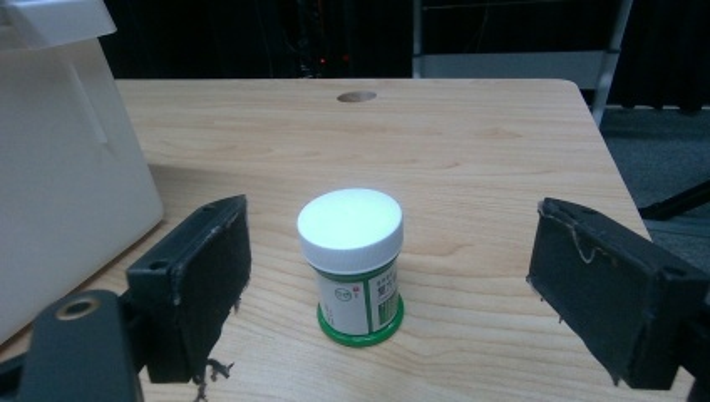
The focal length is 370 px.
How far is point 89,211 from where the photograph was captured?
0.196 m

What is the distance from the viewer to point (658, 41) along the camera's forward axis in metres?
1.577

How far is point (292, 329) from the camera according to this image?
6.43 inches

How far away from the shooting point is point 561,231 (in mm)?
82

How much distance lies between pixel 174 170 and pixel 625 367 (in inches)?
13.06

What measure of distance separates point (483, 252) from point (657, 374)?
133 mm

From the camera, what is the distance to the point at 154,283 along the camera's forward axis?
62 millimetres

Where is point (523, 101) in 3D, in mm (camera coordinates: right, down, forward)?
(183, -108, 393)

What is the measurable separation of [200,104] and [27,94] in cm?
33.6

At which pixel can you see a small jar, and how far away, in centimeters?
[352, 258], 12.8 centimeters

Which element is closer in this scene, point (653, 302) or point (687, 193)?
point (653, 302)

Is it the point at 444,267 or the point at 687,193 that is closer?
the point at 444,267

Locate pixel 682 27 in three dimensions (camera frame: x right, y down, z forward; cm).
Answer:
(139.6, -73.7, 154.5)

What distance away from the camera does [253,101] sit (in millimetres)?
478

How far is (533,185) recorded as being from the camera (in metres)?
0.249

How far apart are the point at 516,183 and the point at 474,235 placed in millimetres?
69

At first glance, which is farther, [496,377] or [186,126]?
[186,126]

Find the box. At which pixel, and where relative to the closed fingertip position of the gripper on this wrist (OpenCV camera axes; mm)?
(57, 168), offset (-155, -23, 66)

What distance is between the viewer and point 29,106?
0.539 feet
